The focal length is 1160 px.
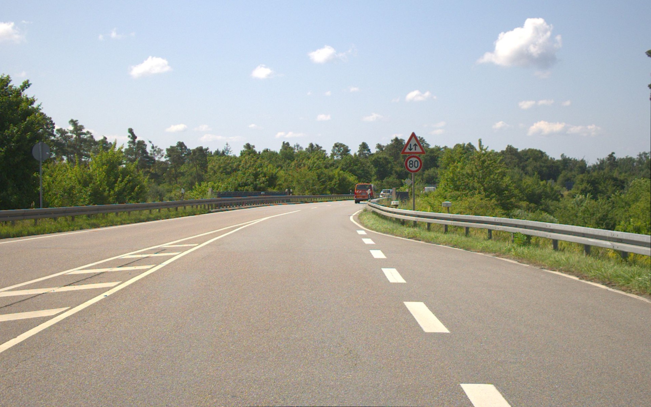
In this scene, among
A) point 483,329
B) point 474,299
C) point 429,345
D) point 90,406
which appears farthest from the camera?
point 474,299

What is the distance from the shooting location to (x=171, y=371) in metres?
9.35

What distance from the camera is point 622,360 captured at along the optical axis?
1020 cm

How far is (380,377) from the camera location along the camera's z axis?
9104 mm

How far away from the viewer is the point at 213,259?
2264 centimetres

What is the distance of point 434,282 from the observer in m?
18.2

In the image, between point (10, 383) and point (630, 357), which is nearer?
point (10, 383)

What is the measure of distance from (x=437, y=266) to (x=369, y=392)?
527 inches

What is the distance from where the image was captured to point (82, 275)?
18686 millimetres

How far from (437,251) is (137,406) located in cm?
1872

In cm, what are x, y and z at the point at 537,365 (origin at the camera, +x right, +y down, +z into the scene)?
(183, 140, 990)

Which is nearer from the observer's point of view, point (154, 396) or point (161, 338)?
point (154, 396)

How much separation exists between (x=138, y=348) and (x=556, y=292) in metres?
7.78

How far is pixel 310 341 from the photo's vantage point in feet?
36.4

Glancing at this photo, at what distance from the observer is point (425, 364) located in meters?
9.80

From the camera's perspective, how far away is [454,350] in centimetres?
1070

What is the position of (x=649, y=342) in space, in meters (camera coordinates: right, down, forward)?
(3.20, 1.39, 11.40)

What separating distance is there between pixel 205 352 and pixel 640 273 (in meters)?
8.99

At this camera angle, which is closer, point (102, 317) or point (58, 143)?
point (102, 317)

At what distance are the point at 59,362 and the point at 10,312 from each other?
391 centimetres

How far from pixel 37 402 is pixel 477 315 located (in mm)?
6584

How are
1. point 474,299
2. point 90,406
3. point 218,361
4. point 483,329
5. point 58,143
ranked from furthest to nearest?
point 58,143 > point 474,299 > point 483,329 > point 218,361 > point 90,406

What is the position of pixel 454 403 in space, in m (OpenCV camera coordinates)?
(0.93, 1.43, 8.21)
